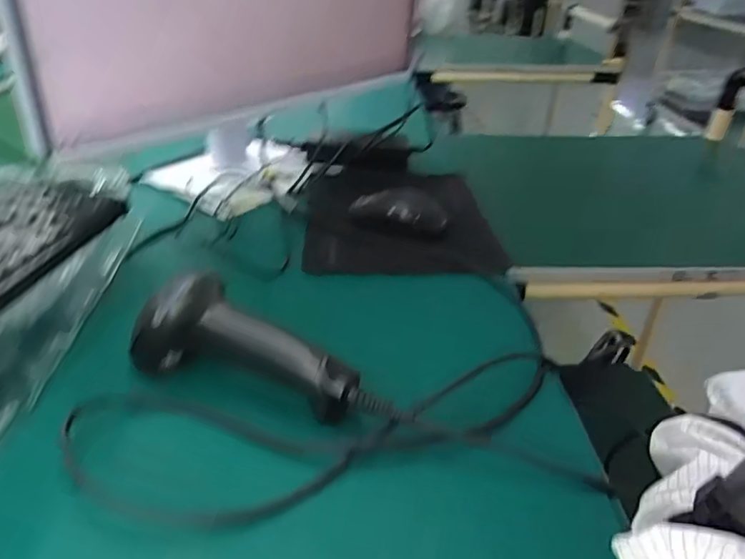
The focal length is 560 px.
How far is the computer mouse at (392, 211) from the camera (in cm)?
62.7
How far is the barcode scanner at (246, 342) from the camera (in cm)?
39.2
